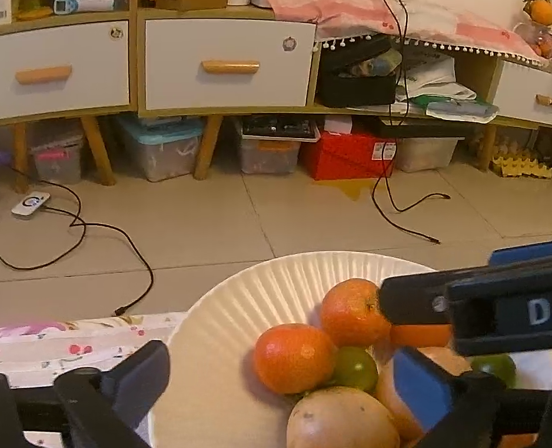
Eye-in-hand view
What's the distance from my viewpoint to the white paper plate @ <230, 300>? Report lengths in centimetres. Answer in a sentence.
Its depth is about 22.5 centimetres.
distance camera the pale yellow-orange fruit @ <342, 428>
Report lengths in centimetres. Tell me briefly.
Close to 16.5 centimetres.
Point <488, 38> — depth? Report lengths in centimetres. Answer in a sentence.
It's about 102.1 centimetres away.
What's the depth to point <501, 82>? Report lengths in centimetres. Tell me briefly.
106.2 centimetres or so.
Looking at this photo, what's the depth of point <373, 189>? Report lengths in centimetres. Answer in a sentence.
Point <373, 189> sits about 110.2 centimetres away.
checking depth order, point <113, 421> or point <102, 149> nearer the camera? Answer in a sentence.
That would be point <113, 421>.
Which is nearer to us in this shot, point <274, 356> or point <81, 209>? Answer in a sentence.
Point <274, 356> is closest.
